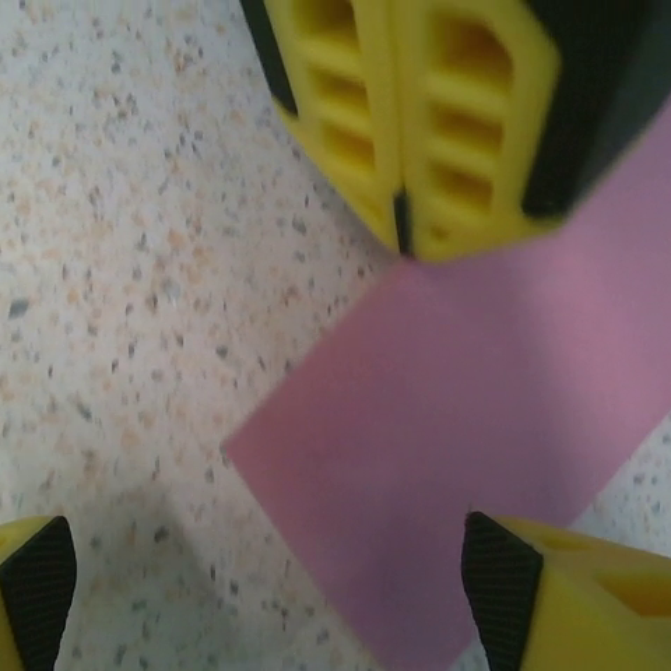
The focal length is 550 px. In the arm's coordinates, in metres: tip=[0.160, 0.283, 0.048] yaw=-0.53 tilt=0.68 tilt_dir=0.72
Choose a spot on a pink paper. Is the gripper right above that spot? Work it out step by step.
Pink paper: at (494, 383)
Spot straight below the gripper: (229, 514)
Error right in the image ≈ 0.074 m
Error up in the image ≈ 0.032 m
Image right, in the arm's axes = (cos(yaw), sin(yaw)) = (cos(-0.53), sin(-0.53)) = (0.863, -0.506)
Image up, in the arm's axes = (-sin(yaw), cos(yaw)) = (0.506, 0.863)
Move = error right × image right + error up × image up = 0.074 × (0.863, -0.506) + 0.032 × (0.506, 0.863) = (0.080, -0.010) m
New position = tip + move = (0.160, 0.283) + (0.080, -0.010) = (0.240, 0.273) m
Length of the move = √(0.080² + (-0.010)²) = 0.081 m
Lined up (within 0.02 m)? 0.081 ≥ 0.02, so no
